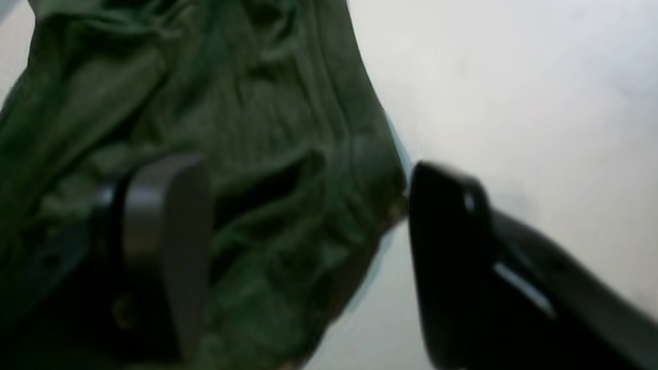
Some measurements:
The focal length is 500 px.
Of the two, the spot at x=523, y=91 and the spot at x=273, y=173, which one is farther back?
The spot at x=273, y=173 is farther.
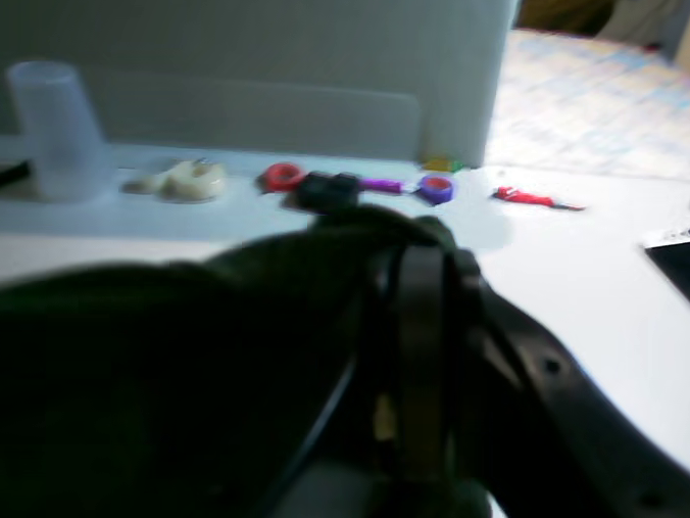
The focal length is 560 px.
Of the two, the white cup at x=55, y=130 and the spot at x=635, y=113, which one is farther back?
The spot at x=635, y=113 is farther.
